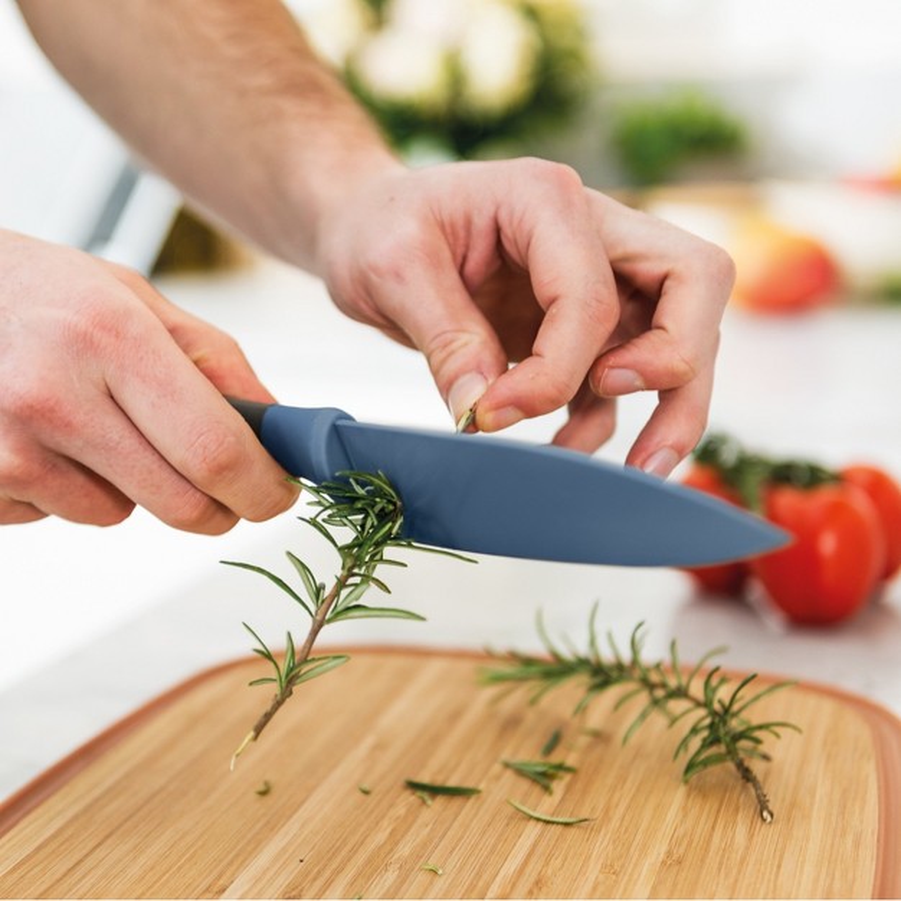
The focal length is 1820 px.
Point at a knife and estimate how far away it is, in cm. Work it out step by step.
Pixel: (514, 492)
Edge pixels: (229, 402), (773, 549)
Span in pixels = √((773 - 229)² + (549 - 402)²) = 564 px
Actual span ≈ 18.2 cm
Distance = focal length · actual span / span in pixels = 1820 · 18.2 / 564 = 58.7 cm
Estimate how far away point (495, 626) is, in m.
0.813
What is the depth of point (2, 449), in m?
0.611
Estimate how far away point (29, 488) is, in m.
0.624
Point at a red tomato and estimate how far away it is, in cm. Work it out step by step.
Pixel: (822, 551)
Edge pixels: (816, 623), (828, 484)
Span in pixels = √((828 - 816)² + (623 - 484)²) = 140 px
Actual span ≈ 6.1 cm
Distance = focal length · actual span / span in pixels = 1820 · 6.1 / 140 = 79.3 cm
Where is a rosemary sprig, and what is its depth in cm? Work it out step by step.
Pixel: (662, 698)
Edge pixels: (504, 655), (798, 730)
Span in pixels = √((798 - 504)² + (730 - 655)²) = 303 px
Actual span ≈ 11.2 cm
Distance = focal length · actual span / span in pixels = 1820 · 11.2 / 303 = 67.3 cm
